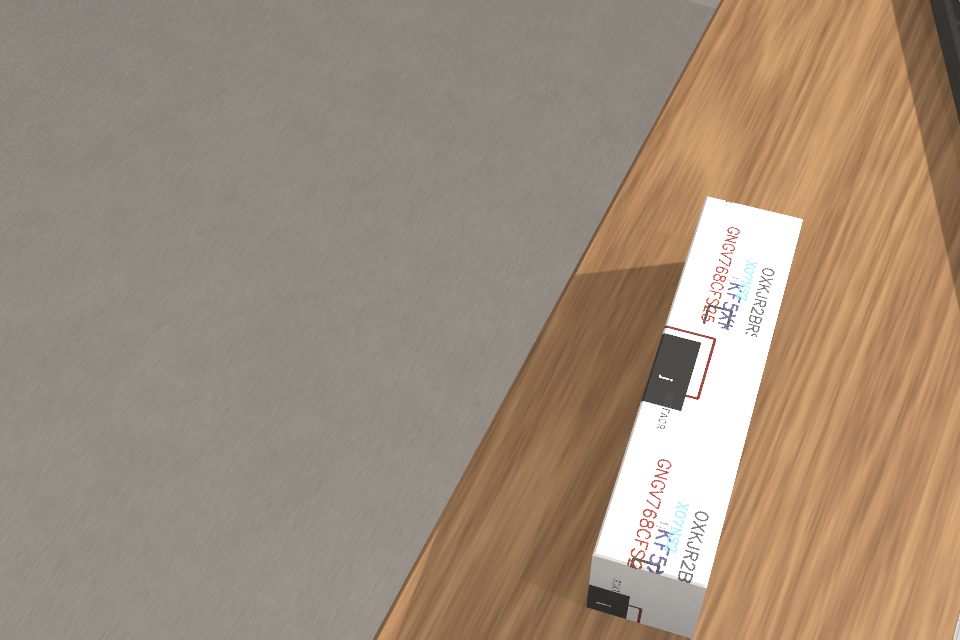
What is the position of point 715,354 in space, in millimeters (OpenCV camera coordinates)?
(90, 13, 552)

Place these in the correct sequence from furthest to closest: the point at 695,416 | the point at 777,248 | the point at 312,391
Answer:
the point at 312,391 > the point at 777,248 > the point at 695,416

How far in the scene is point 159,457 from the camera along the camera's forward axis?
5.442 ft

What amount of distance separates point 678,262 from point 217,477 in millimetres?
1098

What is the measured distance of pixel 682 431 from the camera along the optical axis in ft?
1.746

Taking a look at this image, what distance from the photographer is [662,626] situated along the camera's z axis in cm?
53.0

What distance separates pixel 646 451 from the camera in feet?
1.730

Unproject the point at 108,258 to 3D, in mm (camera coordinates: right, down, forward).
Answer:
(-470, -78, 1832)

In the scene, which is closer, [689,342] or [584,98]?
[689,342]

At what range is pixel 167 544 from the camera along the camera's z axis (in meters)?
1.593

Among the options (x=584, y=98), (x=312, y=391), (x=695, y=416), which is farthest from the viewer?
(x=584, y=98)

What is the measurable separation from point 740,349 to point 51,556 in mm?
1204

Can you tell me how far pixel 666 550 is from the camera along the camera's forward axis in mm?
504

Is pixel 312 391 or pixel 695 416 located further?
pixel 312 391

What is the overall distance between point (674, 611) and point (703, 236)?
0.511ft

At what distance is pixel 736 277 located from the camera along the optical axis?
22.61 inches

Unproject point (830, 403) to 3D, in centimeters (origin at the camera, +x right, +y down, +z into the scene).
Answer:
(14.3, 3.4, 59.0)

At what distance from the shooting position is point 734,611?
537 mm

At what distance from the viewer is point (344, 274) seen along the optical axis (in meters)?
1.814

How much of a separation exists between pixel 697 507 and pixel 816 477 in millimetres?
79

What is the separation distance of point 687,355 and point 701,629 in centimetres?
10.2

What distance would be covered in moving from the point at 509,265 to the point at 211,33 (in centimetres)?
59.9

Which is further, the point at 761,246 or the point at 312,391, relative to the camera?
the point at 312,391
